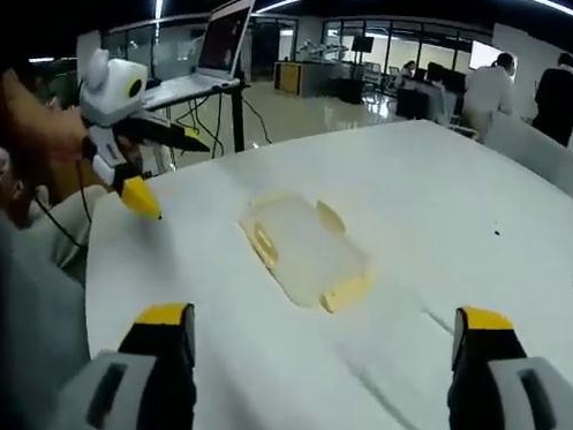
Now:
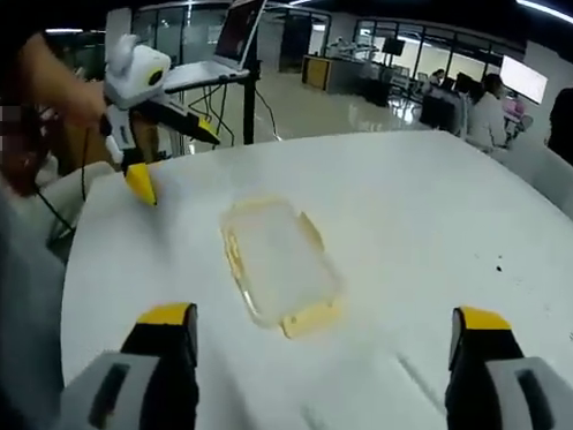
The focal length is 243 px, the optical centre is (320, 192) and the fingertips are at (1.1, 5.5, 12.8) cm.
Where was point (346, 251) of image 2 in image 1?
[365, 231]
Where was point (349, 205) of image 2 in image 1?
[358, 192]
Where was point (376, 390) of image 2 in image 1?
[417, 343]
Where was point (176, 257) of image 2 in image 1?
[199, 260]
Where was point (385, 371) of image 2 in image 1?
[420, 325]
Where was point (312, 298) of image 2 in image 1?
[346, 274]
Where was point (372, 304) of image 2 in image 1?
[398, 272]
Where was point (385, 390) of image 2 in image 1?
[425, 342]
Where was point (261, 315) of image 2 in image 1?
[299, 296]
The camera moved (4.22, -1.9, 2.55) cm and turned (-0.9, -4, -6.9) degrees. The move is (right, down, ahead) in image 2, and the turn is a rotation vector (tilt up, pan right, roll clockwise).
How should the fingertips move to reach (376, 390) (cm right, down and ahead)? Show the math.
In image 1: (417, 343)
Lens distortion: too large to triangulate
Depth ≈ 16.2 cm
Right of the camera ≈ 5.0 cm
Down from the camera ≈ 17.9 cm
Offset = (right, down, depth) - fingertips = (5.0, 17.9, 16.2) - (1.1, 5.5, 12.8) = (3.9, 12.4, 3.4) cm
Is that point where the fingertips would close? no
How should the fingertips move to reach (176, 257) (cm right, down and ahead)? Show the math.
In image 1: (199, 260)
Lens distortion: too large to triangulate
Depth ≈ 24.9 cm
Right of the camera ≈ -17.4 cm
Down from the camera ≈ 7.9 cm
Offset = (right, down, depth) - fingertips = (-17.4, 7.9, 24.9) - (1.1, 5.5, 12.8) = (-18.5, 2.4, 12.1) cm
Is that point where the fingertips would close? no
